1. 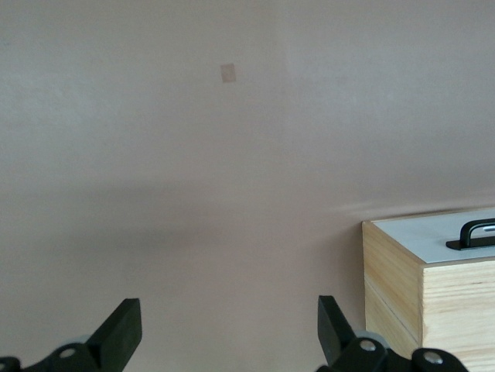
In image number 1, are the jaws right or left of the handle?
left
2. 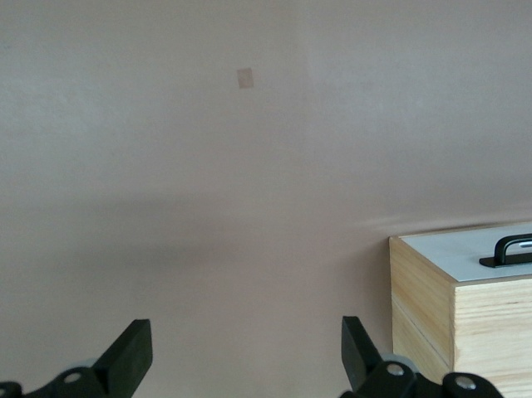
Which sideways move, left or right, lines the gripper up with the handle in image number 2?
right
